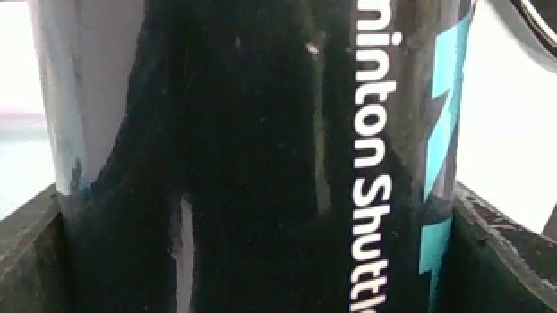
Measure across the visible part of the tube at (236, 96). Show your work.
Physical size ~ 5.7 cm
Edges: (45, 96), (459, 96)
Size in pixels = 459 - 45 = 414 px
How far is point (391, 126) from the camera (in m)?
0.089
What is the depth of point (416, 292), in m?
0.100
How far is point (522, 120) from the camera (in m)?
0.388
